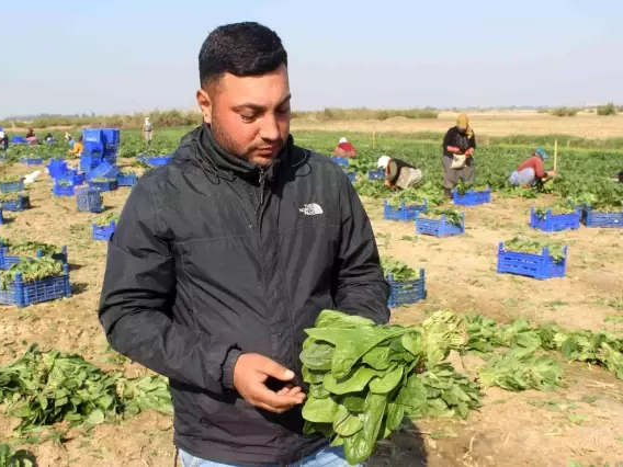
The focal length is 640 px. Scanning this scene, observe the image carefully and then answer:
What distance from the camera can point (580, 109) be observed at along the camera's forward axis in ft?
249

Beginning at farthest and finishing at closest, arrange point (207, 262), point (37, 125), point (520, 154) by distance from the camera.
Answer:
point (37, 125), point (520, 154), point (207, 262)

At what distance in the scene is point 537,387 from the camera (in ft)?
19.1

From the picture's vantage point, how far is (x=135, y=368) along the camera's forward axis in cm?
668

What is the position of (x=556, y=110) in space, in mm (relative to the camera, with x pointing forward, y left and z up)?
(72844, -27904, 14048)

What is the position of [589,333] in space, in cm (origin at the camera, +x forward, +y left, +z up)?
(691, -300, -108)

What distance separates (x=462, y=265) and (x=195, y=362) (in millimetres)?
8824

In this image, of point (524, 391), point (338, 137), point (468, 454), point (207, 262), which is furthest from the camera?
point (338, 137)

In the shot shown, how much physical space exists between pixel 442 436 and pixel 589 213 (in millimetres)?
9398

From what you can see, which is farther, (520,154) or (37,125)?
(37,125)

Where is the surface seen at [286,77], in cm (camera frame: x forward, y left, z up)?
(219, 8, 54)

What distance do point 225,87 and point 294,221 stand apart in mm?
516

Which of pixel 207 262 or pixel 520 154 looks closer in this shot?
pixel 207 262

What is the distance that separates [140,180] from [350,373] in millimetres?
989

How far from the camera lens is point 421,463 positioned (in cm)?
477

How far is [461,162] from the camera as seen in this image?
621 inches

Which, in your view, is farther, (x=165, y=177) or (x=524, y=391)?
(x=524, y=391)

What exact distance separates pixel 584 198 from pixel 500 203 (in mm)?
2367

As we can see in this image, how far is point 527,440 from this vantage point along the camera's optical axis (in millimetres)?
4986

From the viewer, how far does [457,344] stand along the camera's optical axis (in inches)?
129

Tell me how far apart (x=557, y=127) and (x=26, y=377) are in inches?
1989

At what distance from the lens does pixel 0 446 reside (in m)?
4.63

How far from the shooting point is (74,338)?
24.4ft
